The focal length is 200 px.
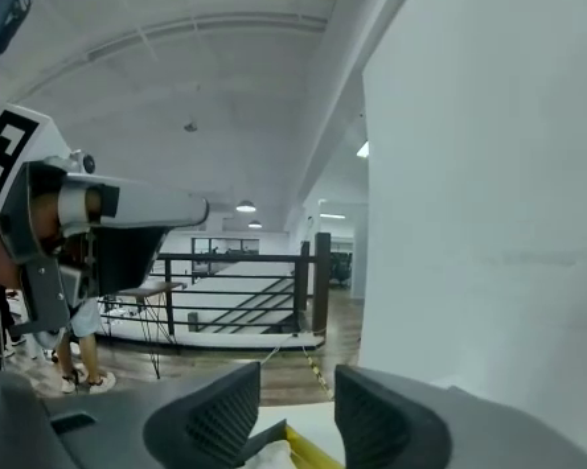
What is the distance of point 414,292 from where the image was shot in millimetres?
566

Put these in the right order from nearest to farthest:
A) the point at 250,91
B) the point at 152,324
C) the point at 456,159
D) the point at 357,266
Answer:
the point at 456,159 < the point at 152,324 < the point at 250,91 < the point at 357,266

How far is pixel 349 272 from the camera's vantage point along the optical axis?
211.74 inches

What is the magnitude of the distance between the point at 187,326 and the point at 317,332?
1632mm

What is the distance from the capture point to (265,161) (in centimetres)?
531.4

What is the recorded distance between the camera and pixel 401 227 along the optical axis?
2.245 feet

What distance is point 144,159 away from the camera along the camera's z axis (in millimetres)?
4602

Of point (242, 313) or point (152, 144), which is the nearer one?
point (242, 313)

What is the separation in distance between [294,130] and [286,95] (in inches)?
37.28

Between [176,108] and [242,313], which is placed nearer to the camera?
[242,313]

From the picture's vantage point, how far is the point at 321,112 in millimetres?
1873

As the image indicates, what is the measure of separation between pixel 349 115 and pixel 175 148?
4540 millimetres

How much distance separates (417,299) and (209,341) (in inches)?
86.29

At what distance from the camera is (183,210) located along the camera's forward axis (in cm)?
15.0

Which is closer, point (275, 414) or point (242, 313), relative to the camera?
point (275, 414)

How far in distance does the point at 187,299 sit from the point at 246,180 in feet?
15.638

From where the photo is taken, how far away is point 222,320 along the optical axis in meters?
2.240

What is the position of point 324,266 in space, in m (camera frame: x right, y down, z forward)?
(0.351, 0.354, 2.190)

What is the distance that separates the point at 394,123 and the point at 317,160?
173.2cm

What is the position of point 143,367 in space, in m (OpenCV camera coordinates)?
(-1.458, 1.210, 1.366)

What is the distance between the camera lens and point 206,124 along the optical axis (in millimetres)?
3695

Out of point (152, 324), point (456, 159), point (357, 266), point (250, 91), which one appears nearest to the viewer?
point (456, 159)

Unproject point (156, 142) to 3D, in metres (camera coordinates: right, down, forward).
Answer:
(-3.125, -2.222, 3.989)
